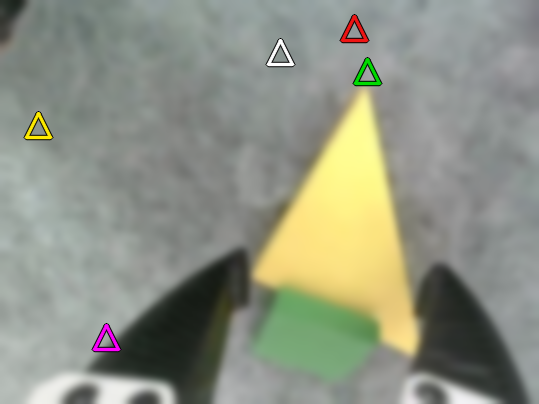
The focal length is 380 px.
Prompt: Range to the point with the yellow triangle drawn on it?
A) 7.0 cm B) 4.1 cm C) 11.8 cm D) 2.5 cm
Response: C

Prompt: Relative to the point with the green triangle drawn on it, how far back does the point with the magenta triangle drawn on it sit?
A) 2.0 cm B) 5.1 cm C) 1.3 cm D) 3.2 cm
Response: B

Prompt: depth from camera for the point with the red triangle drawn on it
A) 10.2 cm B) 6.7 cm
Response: A

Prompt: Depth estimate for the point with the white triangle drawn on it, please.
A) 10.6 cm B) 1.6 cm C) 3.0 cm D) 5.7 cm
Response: A

